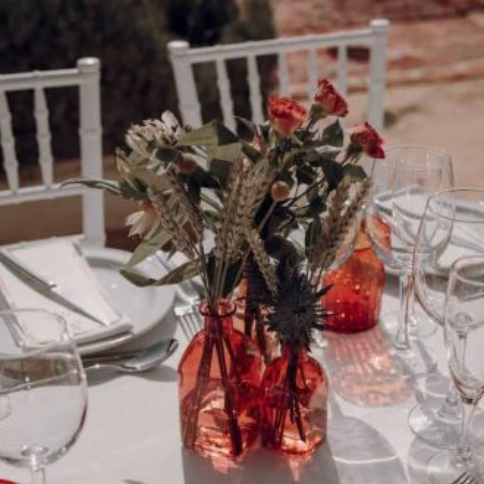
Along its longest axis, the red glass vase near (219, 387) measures 11.7 cm.
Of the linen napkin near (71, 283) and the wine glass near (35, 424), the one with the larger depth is the linen napkin.
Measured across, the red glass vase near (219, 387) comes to 5.9 cm.
